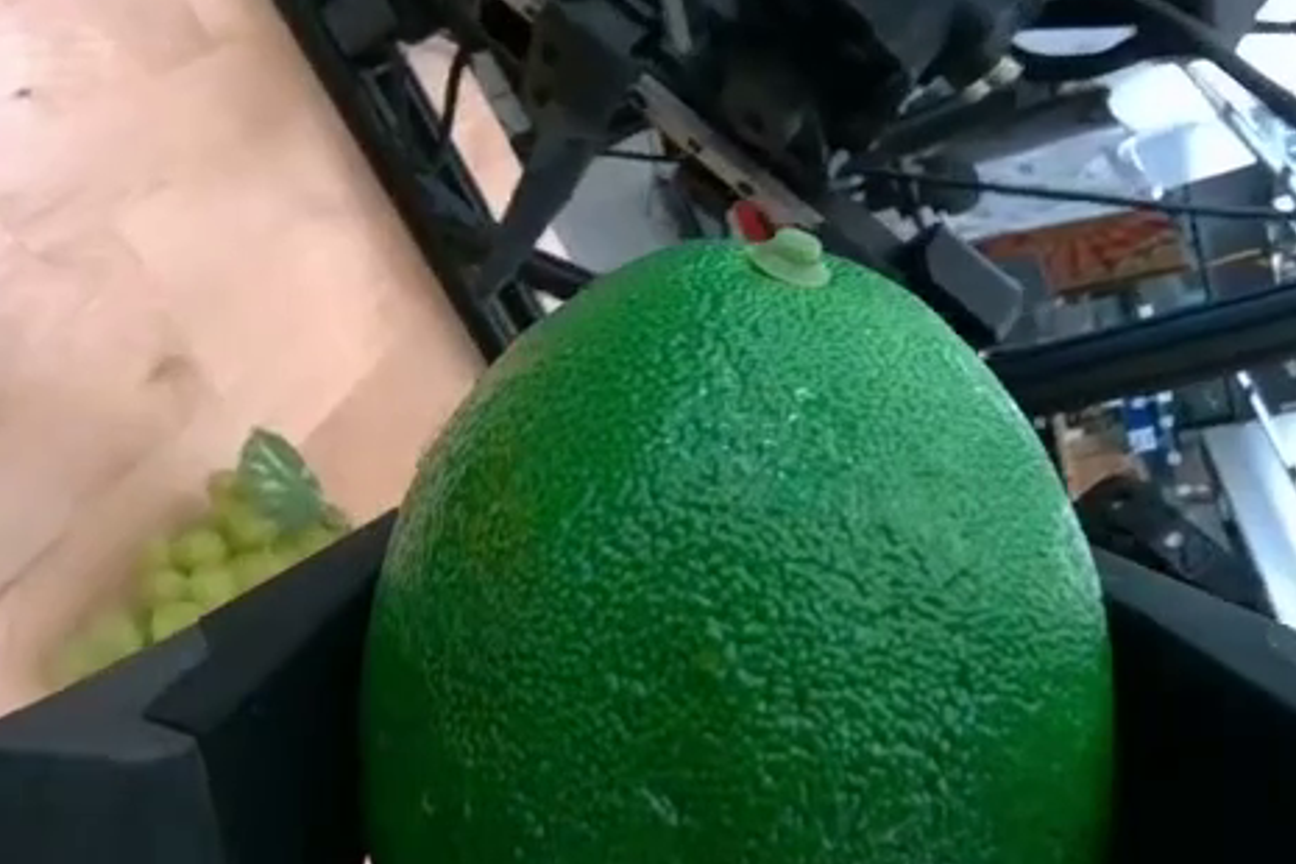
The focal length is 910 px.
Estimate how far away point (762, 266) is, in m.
0.082
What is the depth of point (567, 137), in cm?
25.2
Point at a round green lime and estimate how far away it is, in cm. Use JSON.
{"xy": [739, 583], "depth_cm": 6.6}
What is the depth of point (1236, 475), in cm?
454.8
